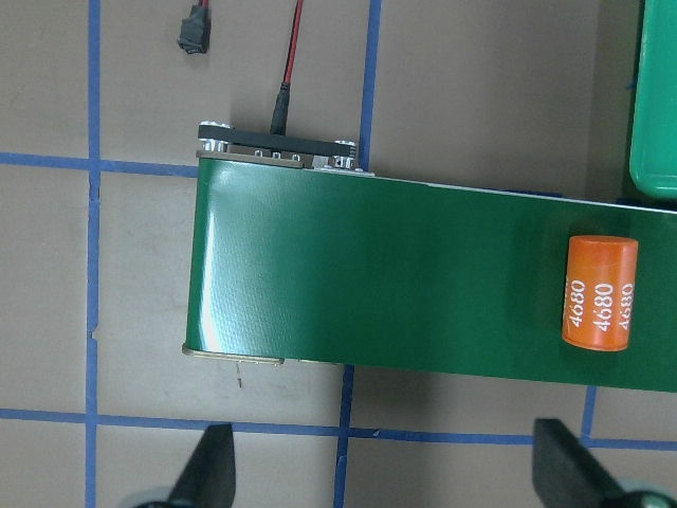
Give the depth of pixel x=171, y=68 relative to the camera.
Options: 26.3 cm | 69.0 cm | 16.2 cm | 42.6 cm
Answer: 42.6 cm
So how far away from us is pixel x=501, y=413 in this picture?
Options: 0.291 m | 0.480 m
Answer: 0.480 m
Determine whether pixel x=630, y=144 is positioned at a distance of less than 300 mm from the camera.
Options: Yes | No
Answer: No
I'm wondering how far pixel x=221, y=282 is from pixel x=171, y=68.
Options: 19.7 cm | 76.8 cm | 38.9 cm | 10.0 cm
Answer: 19.7 cm
